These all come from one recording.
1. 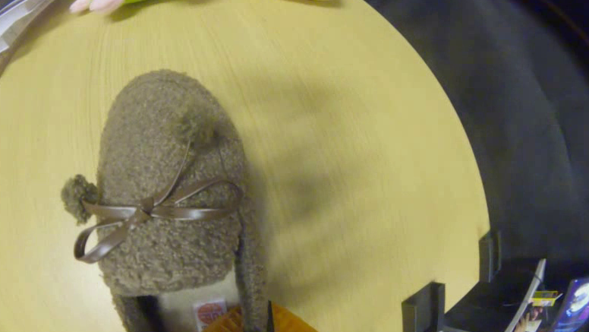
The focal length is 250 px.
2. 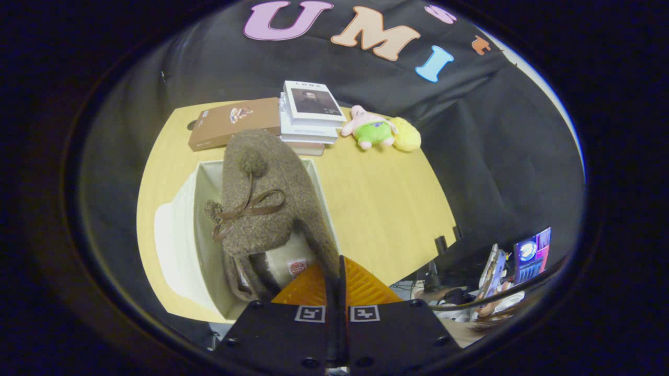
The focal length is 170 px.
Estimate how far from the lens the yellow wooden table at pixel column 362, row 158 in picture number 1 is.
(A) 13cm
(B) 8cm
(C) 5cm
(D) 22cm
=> (D) 22cm
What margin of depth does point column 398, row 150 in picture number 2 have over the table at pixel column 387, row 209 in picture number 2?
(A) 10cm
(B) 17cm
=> (B) 17cm
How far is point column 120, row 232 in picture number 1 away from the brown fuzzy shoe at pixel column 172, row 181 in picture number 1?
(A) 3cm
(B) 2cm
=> (A) 3cm
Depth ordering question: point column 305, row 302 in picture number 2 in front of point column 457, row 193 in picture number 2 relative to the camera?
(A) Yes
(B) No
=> (A) Yes
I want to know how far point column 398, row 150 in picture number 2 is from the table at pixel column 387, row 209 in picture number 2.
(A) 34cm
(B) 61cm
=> (A) 34cm
